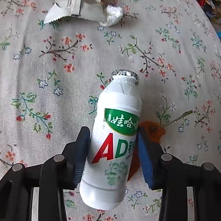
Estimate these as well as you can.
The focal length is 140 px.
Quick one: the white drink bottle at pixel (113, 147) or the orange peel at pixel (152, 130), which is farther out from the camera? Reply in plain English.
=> That's the orange peel.
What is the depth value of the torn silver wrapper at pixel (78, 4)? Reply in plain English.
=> It's 14.5 cm away.
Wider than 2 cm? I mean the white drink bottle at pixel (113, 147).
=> Yes
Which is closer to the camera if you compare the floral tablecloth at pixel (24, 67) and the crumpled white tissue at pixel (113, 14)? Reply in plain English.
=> The floral tablecloth is closer.
